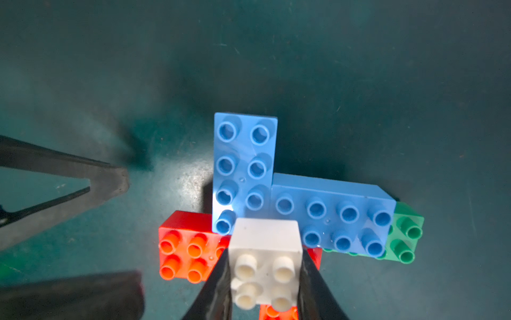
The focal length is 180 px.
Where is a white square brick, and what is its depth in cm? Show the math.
Pixel: (265, 246)
Edges: (229, 262), (300, 266)
Apparent span = sqrt((300 - 229)^2 + (266 - 262)^2) = 71 px
Physical span ≈ 3.0 cm
Distance = focal length * physical span / apparent span = 180 * 3.0 / 71 = 7.6 cm
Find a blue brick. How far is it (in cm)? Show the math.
Pixel: (245, 135)
Edges: (213, 173), (272, 175)
Apparent span = sqrt((272 - 213)^2 + (175 - 173)^2) = 59 px
Physical span ≈ 3.1 cm
Distance = focal length * physical span / apparent span = 180 * 3.1 / 59 = 9.5 cm
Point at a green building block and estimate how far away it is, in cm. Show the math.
Pixel: (405, 231)
Edges: (394, 260), (413, 210)
Apparent span = sqrt((413 - 394)^2 + (260 - 210)^2) = 53 px
Physical span ≈ 3.1 cm
Distance = focal length * physical span / apparent span = 180 * 3.1 / 53 = 10.5 cm
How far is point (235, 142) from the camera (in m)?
0.091
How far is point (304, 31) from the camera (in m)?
0.103
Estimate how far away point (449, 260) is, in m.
0.130
